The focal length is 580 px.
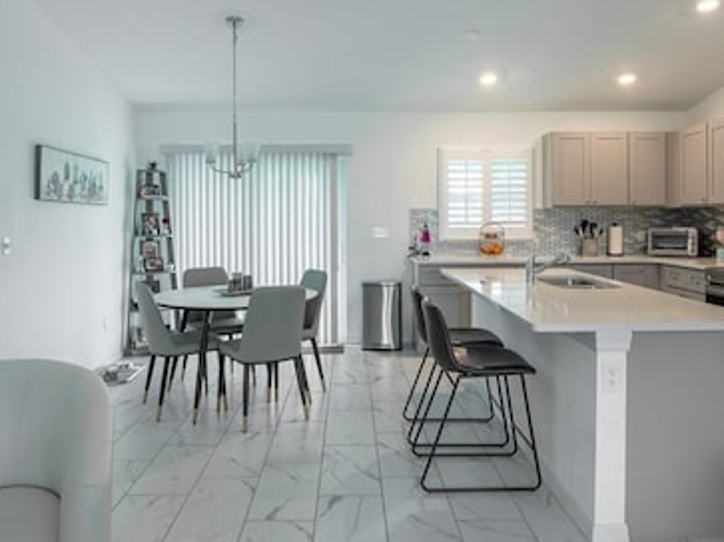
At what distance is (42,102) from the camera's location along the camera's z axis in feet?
12.2

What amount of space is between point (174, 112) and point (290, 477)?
4097 millimetres

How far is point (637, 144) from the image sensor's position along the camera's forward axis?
5.42 meters

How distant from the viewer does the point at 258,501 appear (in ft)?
8.75

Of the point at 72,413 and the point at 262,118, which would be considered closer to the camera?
the point at 72,413

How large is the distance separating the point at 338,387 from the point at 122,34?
10.0 feet

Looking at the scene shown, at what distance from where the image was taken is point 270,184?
578cm

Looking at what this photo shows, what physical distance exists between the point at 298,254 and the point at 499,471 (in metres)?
3.40

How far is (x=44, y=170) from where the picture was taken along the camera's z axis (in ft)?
12.1

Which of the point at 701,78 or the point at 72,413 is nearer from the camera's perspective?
the point at 72,413

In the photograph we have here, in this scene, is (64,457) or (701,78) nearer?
(64,457)

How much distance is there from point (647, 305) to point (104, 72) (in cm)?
442

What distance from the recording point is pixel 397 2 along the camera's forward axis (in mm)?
3753

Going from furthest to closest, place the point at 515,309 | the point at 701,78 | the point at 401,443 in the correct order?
the point at 701,78 → the point at 401,443 → the point at 515,309

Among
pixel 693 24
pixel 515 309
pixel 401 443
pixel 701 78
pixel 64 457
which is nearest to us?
pixel 64 457

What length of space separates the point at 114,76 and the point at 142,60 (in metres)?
0.48

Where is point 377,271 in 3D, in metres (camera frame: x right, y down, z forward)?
(0.16, -0.01, 5.90)

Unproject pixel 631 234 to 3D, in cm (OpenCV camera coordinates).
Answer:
(271, -39, 585)

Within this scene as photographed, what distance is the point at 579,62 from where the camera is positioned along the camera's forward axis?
4706 mm

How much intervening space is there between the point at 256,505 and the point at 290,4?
3.01 meters

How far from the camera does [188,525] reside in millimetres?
2457

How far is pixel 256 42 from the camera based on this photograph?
4.24m

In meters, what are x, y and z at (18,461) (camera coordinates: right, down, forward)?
(-1.08, 0.59, 1.85)
